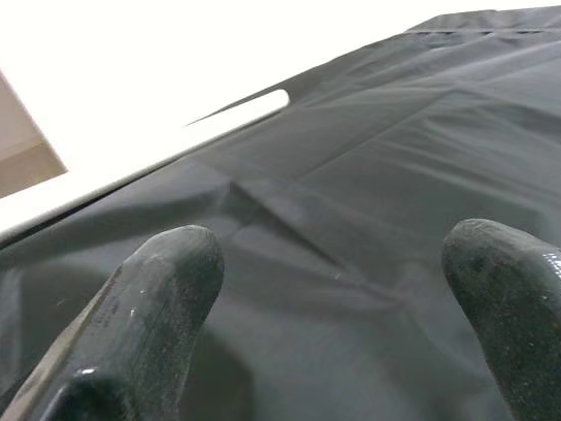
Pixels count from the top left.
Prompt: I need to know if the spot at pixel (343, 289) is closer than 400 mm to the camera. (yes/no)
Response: Yes

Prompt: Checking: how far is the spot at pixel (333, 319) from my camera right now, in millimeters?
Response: 200 mm

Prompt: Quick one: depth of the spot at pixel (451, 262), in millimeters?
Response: 98 mm

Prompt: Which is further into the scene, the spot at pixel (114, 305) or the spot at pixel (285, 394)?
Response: The spot at pixel (285, 394)

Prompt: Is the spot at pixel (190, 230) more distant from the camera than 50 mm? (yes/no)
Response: Yes

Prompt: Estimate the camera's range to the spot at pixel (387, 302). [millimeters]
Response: 198 mm

